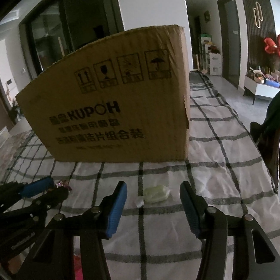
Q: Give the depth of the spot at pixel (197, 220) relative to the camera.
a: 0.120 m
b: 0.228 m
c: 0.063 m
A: c
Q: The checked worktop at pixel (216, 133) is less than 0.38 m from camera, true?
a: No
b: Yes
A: b
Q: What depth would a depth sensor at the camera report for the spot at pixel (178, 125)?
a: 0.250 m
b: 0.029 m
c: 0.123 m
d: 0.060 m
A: c
